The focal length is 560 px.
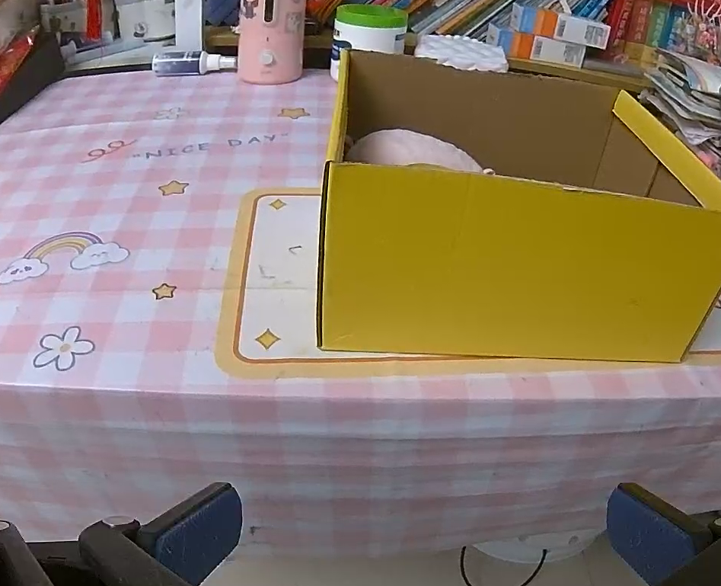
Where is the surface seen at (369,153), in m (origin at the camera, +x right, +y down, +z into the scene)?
(0.005, -0.093, 0.375)

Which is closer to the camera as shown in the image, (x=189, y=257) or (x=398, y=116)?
(x=189, y=257)

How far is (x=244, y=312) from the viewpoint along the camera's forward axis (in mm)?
342

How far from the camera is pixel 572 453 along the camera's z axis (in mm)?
333

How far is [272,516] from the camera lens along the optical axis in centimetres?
35.5

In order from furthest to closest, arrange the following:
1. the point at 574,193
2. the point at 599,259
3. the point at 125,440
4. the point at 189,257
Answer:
1. the point at 189,257
2. the point at 125,440
3. the point at 599,259
4. the point at 574,193

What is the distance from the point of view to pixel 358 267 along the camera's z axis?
11.15 inches

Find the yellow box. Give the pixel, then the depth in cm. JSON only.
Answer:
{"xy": [518, 266], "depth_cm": 28.1}

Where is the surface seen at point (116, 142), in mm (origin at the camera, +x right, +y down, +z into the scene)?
(-249, -157, 531)

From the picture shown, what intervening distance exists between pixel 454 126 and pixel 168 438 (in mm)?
317

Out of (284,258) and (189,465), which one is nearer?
(189,465)

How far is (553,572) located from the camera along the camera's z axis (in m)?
0.914

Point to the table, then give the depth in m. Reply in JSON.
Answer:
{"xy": [138, 380], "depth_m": 0.293}

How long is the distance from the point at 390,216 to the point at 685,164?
21.6 cm

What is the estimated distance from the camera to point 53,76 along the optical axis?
2.338ft

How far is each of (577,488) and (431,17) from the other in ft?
2.285

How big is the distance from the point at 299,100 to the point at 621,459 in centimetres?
50.5

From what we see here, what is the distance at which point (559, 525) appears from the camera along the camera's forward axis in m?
0.388

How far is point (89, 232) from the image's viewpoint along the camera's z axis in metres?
0.403
